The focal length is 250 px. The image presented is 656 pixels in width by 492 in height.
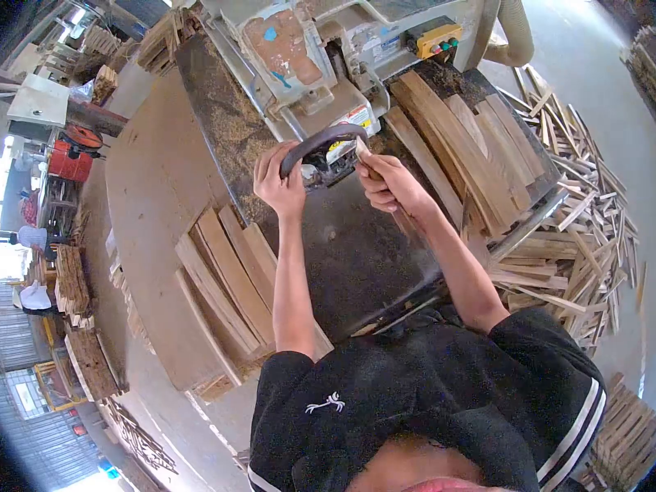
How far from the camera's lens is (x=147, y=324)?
0.894 meters

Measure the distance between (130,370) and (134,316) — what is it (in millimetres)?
1429

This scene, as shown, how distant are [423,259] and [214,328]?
699 mm

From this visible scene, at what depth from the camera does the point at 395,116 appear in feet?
1.944

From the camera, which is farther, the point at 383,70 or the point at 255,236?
the point at 255,236

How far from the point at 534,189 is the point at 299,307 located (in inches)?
25.89

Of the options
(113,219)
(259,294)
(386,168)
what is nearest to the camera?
(386,168)

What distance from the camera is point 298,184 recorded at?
40.6 centimetres

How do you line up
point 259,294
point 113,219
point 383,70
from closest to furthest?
point 383,70 → point 259,294 → point 113,219

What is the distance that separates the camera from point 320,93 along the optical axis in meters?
0.448

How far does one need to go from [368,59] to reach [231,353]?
37.64 inches

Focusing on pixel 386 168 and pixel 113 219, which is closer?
pixel 386 168

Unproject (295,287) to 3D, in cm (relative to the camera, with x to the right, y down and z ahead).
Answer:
(-5.6, 7.3, 43.2)

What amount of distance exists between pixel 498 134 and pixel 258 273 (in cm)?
78.0

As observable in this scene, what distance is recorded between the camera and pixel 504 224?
50.6cm

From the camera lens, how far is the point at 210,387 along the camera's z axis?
0.838m

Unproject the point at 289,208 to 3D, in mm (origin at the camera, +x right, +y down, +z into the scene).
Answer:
(-65, -63, 422)

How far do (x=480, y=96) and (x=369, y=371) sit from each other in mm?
757

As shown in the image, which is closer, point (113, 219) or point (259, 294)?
point (259, 294)

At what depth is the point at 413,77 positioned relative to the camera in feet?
1.727

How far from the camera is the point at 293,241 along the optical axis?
0.439 meters

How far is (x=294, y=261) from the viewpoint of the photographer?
43.9 centimetres

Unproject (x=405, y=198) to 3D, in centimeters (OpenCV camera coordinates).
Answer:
(11.9, -7.3, 36.9)
